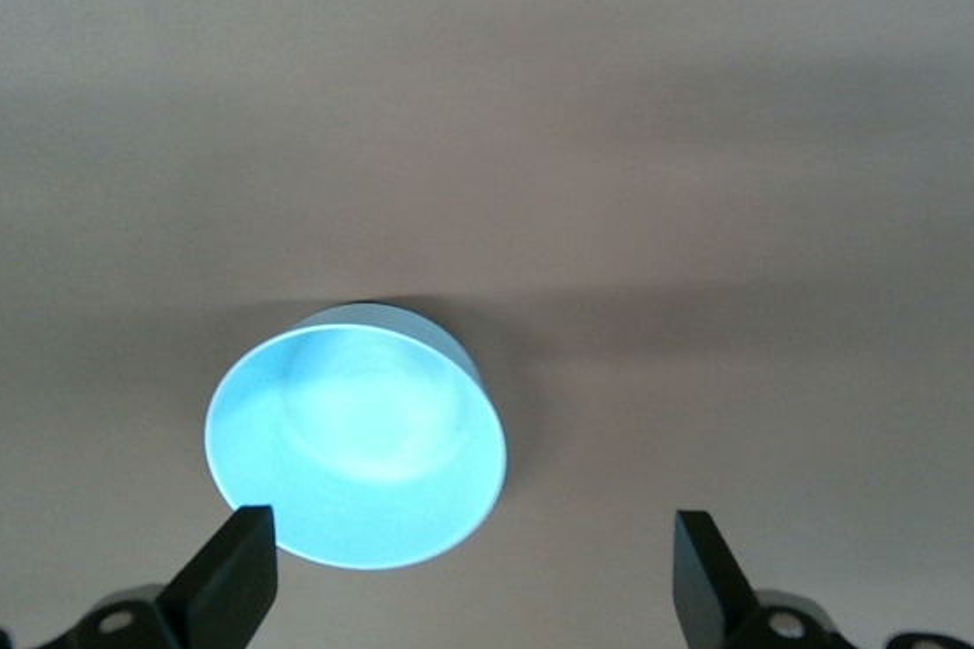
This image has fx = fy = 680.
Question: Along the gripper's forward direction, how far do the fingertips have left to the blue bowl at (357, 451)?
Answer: Approx. 15.4 cm.

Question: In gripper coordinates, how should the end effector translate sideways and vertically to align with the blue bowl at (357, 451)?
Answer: Left: 6.8 cm; down: 4.0 cm.

